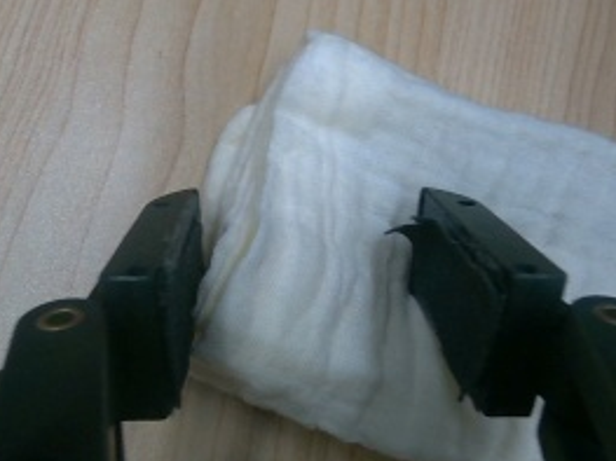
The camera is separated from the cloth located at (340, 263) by 9.4 centimetres.
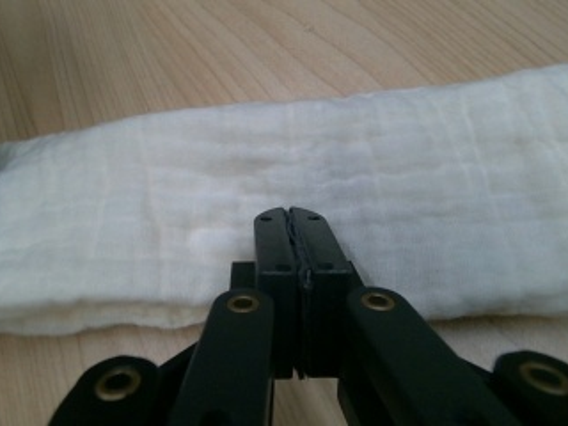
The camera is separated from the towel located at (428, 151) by 10.3 centimetres.
